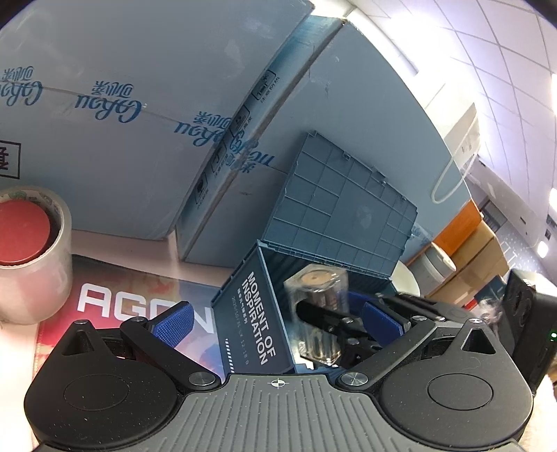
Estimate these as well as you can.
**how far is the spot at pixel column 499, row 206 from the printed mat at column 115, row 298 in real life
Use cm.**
716.6

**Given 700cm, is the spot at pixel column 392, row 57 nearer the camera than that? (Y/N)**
Y

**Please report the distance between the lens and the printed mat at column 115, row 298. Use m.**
0.187

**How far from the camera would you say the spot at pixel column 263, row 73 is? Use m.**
0.169

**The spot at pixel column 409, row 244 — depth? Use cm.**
44.0

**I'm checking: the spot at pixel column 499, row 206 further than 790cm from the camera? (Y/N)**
N

